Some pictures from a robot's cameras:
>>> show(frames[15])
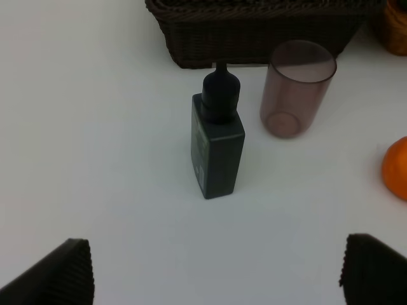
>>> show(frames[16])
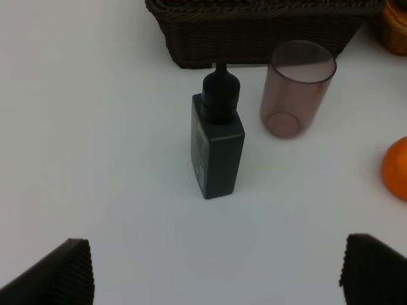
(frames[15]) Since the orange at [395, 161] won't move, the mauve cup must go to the right in the image to meet it.
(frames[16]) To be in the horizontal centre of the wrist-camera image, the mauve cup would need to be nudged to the left.
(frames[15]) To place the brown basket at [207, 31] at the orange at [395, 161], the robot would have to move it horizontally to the right in the image.
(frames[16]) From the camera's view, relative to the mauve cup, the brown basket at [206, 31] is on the left.
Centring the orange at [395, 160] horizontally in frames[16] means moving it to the left.
